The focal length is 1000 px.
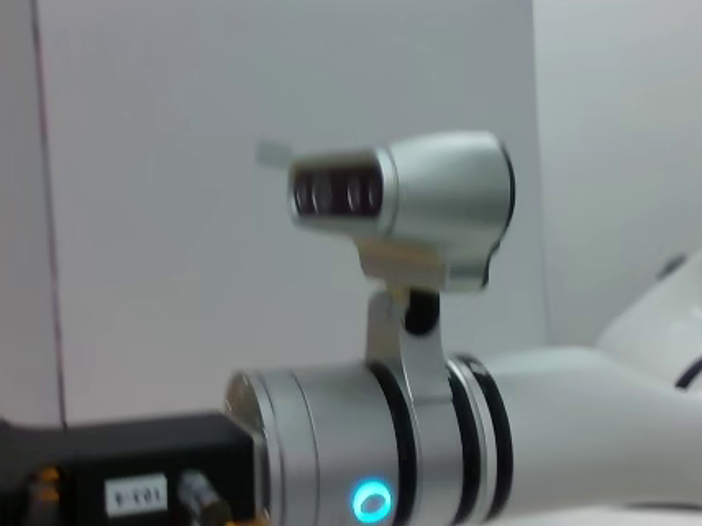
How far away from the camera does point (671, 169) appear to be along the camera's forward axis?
227.1 cm

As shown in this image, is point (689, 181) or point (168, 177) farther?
point (689, 181)

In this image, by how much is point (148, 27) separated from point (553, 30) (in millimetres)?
1660

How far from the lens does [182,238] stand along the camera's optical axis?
78.1 centimetres

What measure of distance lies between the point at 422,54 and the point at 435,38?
0.015m

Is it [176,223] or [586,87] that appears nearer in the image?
[176,223]

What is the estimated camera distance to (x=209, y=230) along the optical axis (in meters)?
0.777

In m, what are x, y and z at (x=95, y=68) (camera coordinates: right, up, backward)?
(-0.201, 0.154, -0.774)

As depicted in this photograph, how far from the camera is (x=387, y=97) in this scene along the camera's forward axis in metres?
0.740

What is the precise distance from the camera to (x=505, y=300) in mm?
746

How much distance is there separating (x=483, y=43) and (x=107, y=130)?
29.9 centimetres

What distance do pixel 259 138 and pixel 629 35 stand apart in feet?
5.512

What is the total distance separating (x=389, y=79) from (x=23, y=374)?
35.7cm

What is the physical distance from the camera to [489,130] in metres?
0.734

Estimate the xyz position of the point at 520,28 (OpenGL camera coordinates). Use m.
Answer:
(0.121, 0.169, -0.720)

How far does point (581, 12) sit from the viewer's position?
224.7cm

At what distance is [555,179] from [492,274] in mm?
1637

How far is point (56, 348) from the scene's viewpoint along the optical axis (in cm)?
80.7

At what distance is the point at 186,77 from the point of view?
30.05 inches

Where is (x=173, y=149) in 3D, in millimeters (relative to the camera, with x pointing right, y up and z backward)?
(-139, 89, -773)

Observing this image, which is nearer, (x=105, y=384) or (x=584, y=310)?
(x=105, y=384)
